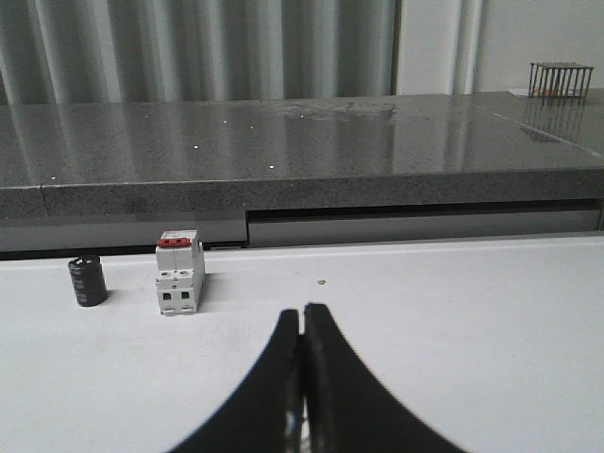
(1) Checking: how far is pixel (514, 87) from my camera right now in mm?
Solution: 1120 millimetres from the camera.
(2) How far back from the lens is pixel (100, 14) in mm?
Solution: Maybe 983 millimetres.
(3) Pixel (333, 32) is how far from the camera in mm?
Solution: Pixel (333, 32) sits about 1001 millimetres away.
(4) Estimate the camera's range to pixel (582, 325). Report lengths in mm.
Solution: The camera is 438 millimetres from pixel (582, 325).
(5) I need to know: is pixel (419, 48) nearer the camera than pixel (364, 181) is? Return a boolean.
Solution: false
